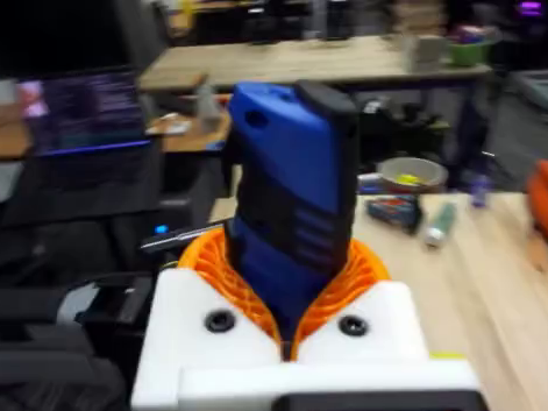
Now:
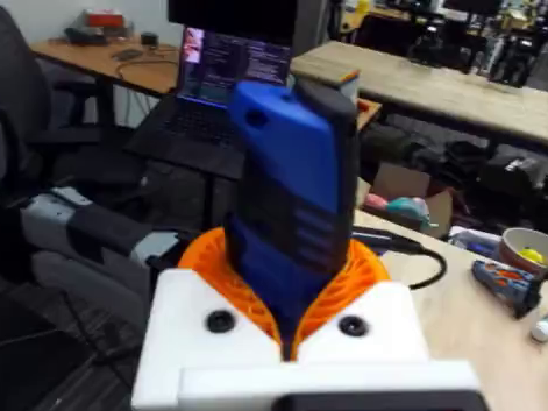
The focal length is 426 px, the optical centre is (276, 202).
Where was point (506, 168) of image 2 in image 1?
[366, 111]
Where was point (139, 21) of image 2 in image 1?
out of view
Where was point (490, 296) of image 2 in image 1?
[386, 225]
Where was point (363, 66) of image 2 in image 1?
[210, 64]
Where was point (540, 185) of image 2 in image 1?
[399, 116]
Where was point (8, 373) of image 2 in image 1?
out of view
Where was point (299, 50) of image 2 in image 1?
[141, 68]
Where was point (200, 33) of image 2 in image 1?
[37, 84]
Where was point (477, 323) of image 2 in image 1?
[385, 251]
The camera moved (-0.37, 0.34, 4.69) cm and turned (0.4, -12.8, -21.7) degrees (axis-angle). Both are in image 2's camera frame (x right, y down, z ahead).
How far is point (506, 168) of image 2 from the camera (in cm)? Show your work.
In image 1: (366, 111)
Lens distortion: small
Corrected for the turn = (366, 111) rotated by (-0.4, 12.8, 21.7) degrees = (500, 168)
Parallax in x = 500 - 506 = -6 px, too small to triangulate
Depth by eye ≈ 240.6 cm
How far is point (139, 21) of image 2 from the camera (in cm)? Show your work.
In image 1: out of view, so can't triangulate
Depth by eye ≈ 243.5 cm
